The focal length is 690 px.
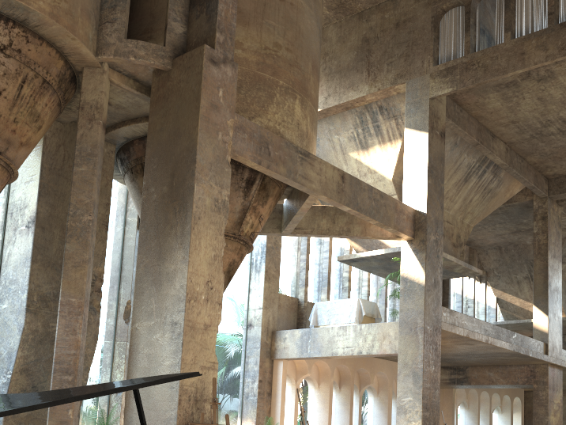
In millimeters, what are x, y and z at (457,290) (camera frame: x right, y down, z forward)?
(6391, 2817, 25304)

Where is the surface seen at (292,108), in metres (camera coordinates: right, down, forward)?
(0.16, -1.74, 12.45)

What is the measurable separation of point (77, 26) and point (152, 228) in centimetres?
270

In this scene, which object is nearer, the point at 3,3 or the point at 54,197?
the point at 3,3

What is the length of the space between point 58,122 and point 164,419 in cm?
580

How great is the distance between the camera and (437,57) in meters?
16.0

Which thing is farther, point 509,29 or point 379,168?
point 379,168

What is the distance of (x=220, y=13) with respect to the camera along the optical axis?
32.8ft

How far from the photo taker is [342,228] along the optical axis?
14919 millimetres

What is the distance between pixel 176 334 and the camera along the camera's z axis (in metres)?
8.55

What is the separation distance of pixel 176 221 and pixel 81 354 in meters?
2.17

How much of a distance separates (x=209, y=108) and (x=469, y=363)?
13.8m

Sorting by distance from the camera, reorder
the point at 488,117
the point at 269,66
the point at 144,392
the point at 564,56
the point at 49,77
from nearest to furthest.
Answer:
1. the point at 144,392
2. the point at 49,77
3. the point at 269,66
4. the point at 564,56
5. the point at 488,117

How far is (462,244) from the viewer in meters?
20.0

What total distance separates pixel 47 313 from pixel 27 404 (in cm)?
988

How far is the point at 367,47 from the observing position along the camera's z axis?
17.2m

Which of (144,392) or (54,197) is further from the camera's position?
(54,197)

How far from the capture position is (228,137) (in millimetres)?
9719

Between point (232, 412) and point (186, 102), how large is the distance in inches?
2119

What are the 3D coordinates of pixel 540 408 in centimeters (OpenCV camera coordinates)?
(732, 551, 1903)

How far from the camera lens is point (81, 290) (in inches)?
361

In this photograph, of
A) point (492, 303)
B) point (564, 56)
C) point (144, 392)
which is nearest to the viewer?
point (144, 392)

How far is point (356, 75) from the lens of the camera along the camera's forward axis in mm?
17219
